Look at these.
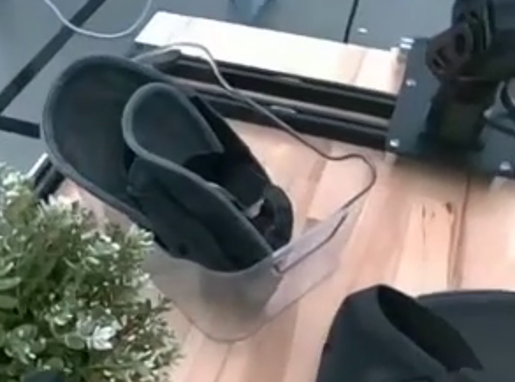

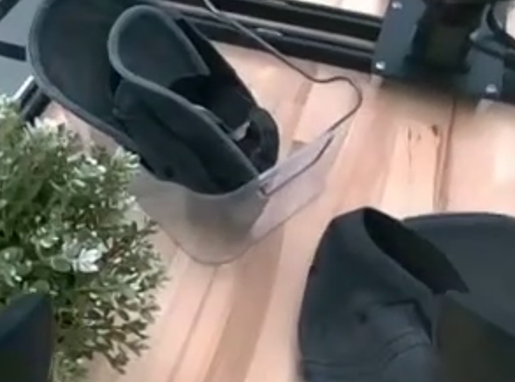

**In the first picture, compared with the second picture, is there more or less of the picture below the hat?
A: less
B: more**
A

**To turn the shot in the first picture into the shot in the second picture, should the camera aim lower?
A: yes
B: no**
A

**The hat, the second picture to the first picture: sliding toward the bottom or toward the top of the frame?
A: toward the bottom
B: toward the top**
A

